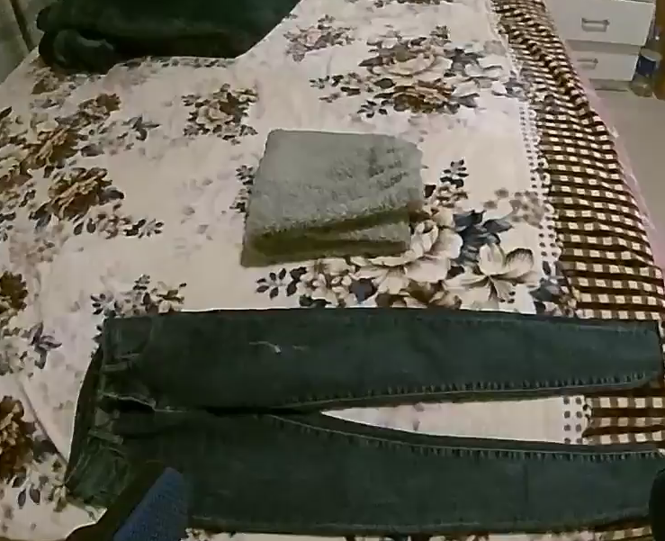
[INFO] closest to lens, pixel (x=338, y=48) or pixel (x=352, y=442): pixel (x=352, y=442)
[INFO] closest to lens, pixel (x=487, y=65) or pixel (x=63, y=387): pixel (x=63, y=387)
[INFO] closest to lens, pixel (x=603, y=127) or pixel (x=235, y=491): pixel (x=235, y=491)
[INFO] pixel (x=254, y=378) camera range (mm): 824
